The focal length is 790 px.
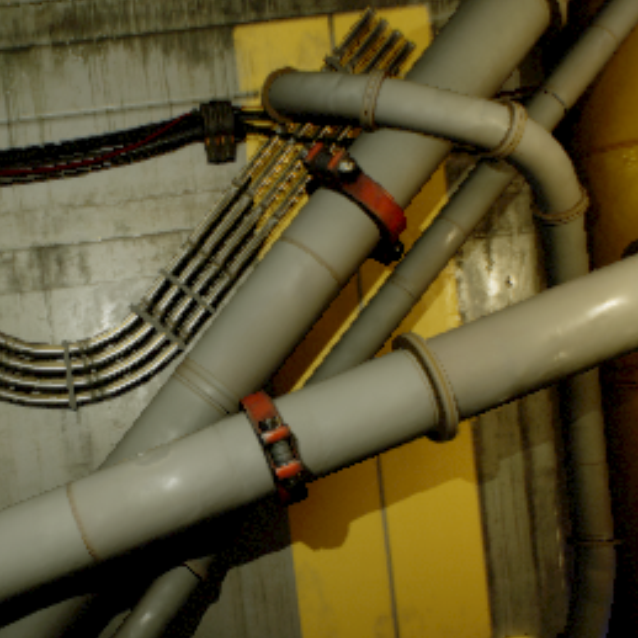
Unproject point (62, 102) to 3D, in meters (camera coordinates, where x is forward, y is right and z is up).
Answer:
(5.35, -1.73, 1.40)

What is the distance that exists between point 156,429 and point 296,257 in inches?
51.0

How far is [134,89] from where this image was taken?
5451mm

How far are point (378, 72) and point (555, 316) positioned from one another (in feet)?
5.51

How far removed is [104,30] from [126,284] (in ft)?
5.46

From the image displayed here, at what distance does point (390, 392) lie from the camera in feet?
14.0

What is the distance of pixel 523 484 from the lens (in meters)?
5.60

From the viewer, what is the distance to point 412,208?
224 inches

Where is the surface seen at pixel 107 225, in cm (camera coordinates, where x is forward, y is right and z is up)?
(530, -144, 60)

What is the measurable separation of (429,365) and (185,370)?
1400 mm

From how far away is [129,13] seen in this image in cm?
551

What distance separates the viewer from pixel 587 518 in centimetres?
540

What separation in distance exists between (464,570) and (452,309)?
1789mm

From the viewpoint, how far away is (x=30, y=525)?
12.6ft

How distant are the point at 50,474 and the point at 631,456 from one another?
388cm

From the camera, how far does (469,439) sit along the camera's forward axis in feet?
18.3

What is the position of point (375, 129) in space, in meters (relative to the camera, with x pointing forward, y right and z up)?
(5.00, 0.28, 1.05)

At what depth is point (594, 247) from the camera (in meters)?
5.78
